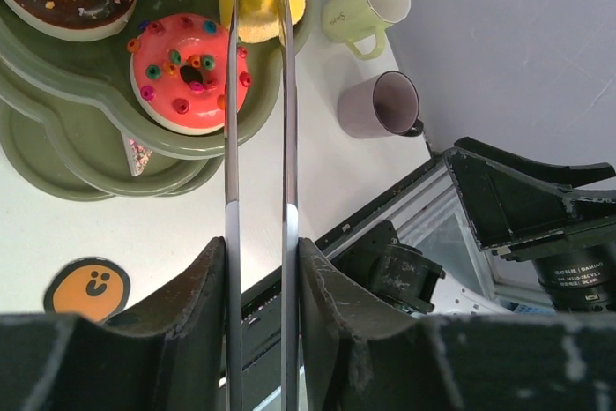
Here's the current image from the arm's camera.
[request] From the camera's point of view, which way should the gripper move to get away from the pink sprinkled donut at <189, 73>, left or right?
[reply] right
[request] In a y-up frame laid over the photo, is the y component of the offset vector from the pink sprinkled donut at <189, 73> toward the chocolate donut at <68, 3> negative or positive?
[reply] positive
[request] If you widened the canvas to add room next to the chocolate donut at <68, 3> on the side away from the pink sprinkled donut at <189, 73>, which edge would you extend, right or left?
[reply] left
